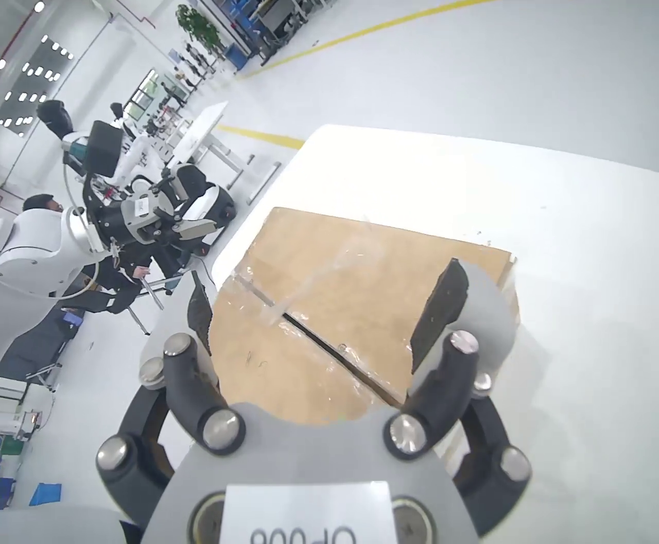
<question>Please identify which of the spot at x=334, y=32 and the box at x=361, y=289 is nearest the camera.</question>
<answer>box at x=361, y=289</answer>
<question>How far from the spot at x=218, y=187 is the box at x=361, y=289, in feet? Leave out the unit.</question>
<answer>7.5</answer>
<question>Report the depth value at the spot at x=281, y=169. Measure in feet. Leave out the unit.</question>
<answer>7.2</answer>
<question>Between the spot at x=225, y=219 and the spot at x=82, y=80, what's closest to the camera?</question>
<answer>spot at x=225, y=219</answer>
